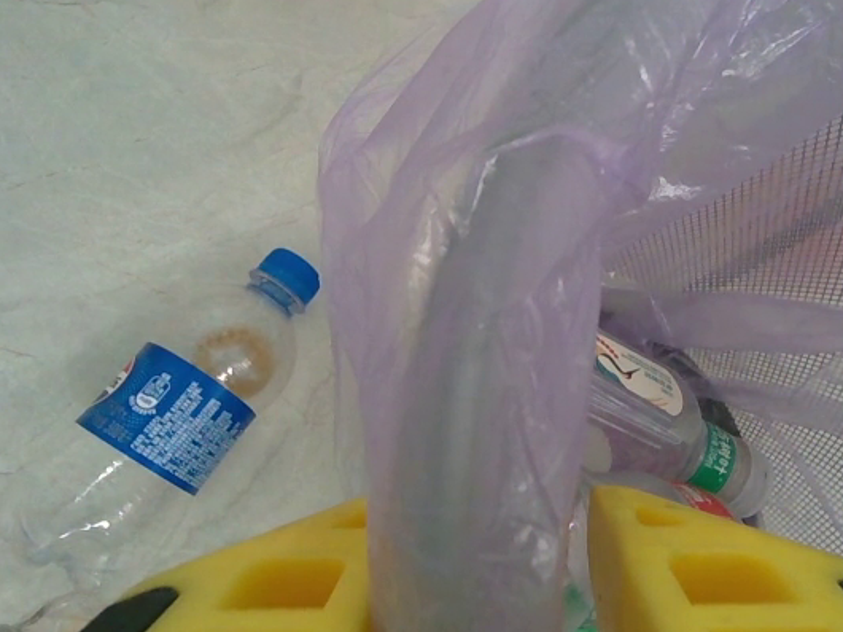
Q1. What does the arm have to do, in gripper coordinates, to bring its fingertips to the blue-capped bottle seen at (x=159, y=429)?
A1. Left: 13.4 centimeters / down: 8.7 centimeters / forward: 12.8 centimeters

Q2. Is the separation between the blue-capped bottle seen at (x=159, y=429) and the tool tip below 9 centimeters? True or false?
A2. False

